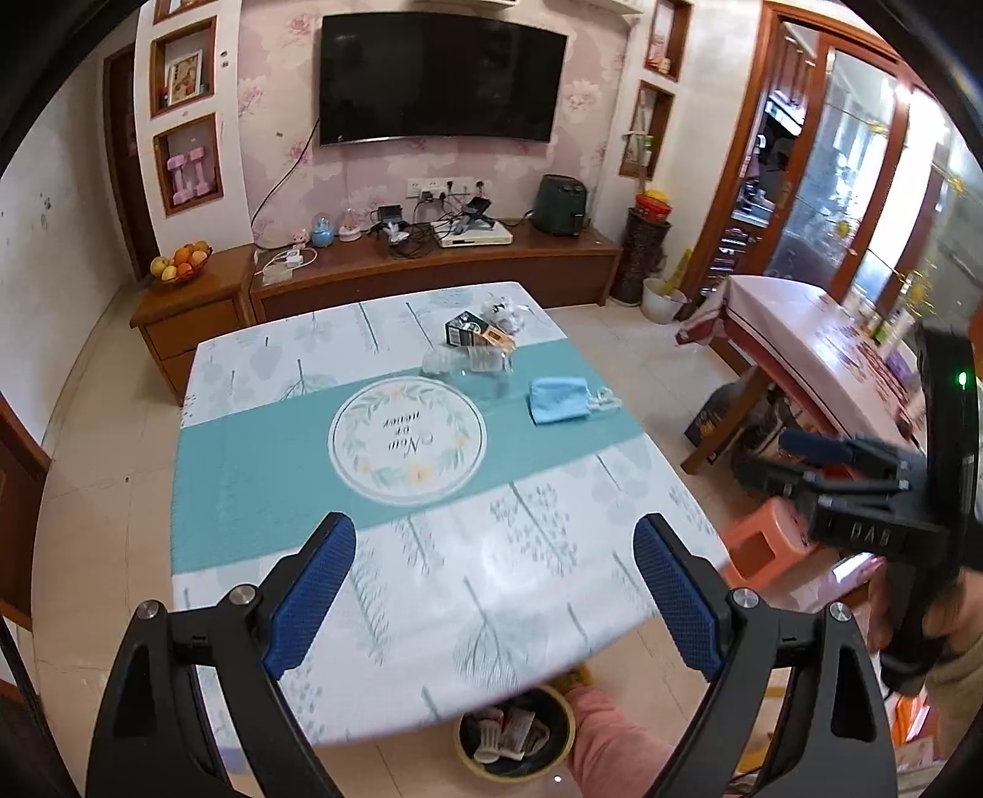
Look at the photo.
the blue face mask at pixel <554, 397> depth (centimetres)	51.8
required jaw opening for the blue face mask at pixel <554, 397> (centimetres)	5.7
